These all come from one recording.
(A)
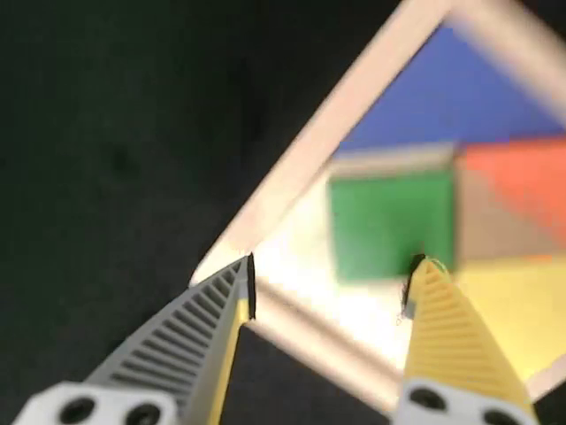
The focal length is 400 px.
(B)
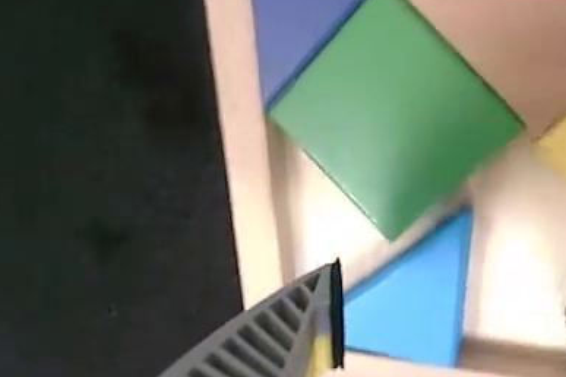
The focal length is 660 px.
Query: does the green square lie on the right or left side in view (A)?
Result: right
